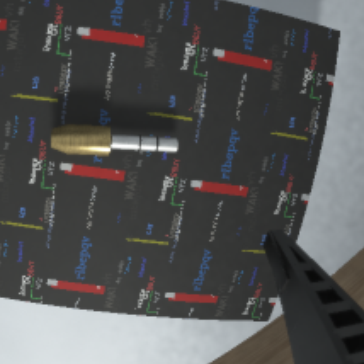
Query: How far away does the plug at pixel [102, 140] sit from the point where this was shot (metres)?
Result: 0.162
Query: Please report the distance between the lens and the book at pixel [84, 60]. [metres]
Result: 0.163
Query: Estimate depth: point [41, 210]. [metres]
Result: 0.178
